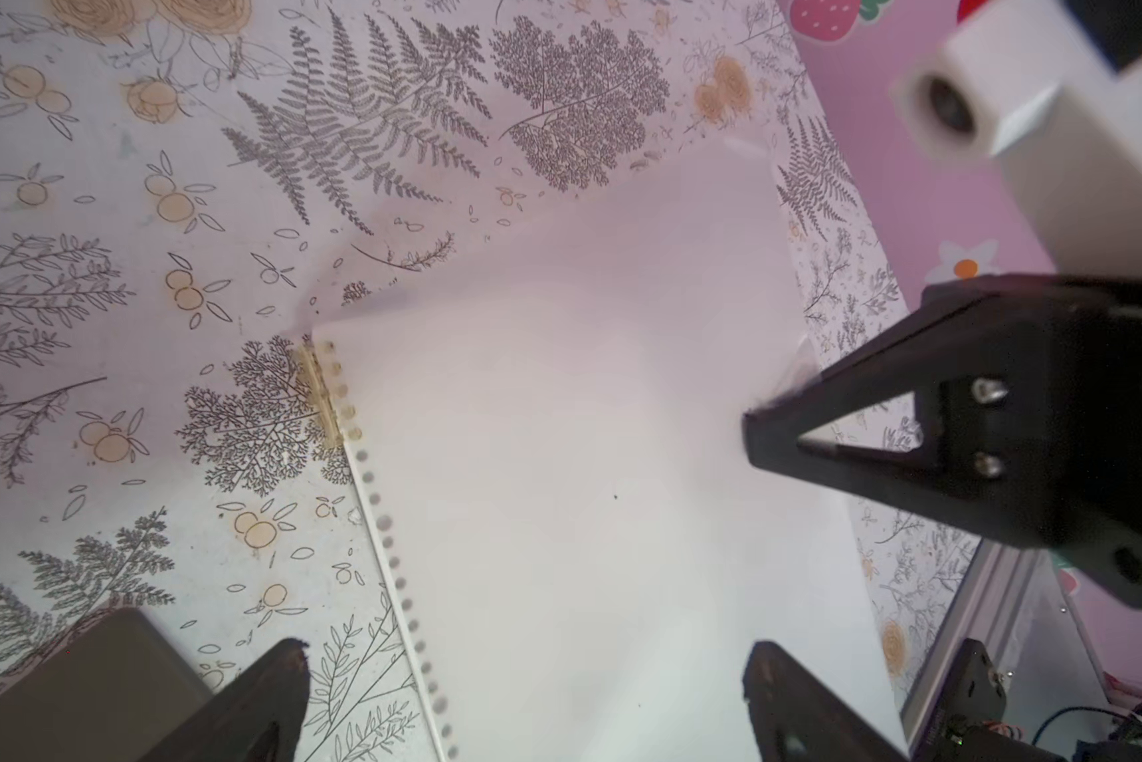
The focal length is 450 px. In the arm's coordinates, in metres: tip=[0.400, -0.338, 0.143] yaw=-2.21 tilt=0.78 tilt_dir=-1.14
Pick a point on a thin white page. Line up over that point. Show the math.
Thin white page: at (571, 473)
Where the gripper would land: (422, 573)
Gap right in the image ≈ 0.074 m
Gap up in the image ≈ 0.043 m
Image right, in the arm's axes = (cos(yaw), sin(yaw)) = (cos(-2.21), sin(-2.21)) = (-0.597, -0.803)
Image up, in the arm's axes = (-sin(yaw), cos(yaw)) = (0.803, -0.597)
Move = gap right × image right + gap up × image up = 0.074 × (-0.597, -0.803) + 0.043 × (0.803, -0.597) = (-0.010, -0.085) m
Target = tip + move = (0.400, -0.338) + (-0.010, -0.085) = (0.390, -0.423) m
Length of the move = √((-0.010)² + (-0.085)²) = 0.086 m
Lined up to begin with (within 0.02 m)? 0.086 ≥ 0.02, so no
